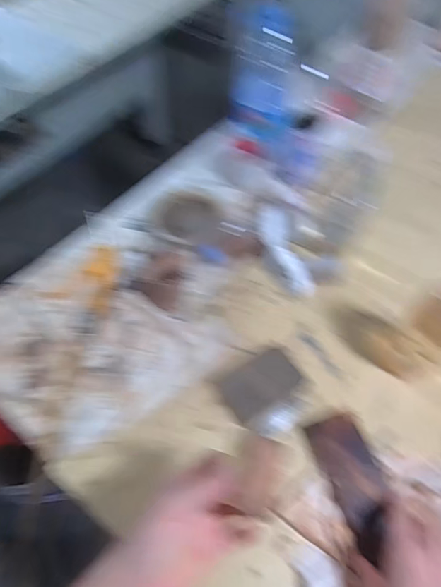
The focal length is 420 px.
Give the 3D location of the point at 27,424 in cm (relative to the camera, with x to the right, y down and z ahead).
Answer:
(-24.9, 16.9, 53.7)

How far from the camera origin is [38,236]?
5.483 ft

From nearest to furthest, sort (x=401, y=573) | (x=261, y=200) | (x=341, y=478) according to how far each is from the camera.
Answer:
(x=401, y=573)
(x=341, y=478)
(x=261, y=200)

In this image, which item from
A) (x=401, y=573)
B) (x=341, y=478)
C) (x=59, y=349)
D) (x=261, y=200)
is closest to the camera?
(x=401, y=573)

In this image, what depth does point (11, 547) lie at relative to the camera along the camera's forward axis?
46.18 inches

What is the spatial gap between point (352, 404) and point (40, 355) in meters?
0.428

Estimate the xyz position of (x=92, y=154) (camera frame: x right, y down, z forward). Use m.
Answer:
(-0.598, -0.654, 1.953)

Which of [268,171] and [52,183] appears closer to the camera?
[268,171]

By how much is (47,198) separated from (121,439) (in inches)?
56.68

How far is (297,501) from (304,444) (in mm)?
65

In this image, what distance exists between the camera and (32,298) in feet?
2.070

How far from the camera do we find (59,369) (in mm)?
572

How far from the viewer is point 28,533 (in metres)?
1.184

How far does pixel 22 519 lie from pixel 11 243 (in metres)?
0.913

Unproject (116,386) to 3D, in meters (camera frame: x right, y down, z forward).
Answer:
(-0.136, 0.123, 0.545)

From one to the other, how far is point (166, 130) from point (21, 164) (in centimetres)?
94.0

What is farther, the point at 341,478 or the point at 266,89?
the point at 266,89

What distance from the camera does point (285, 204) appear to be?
2.473 ft

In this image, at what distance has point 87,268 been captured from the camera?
0.662 m

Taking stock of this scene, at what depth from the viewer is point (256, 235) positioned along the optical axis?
0.678m

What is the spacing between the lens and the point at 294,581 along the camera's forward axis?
436 millimetres

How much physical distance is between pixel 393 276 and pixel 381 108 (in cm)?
44.9

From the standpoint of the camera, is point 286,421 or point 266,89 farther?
point 266,89
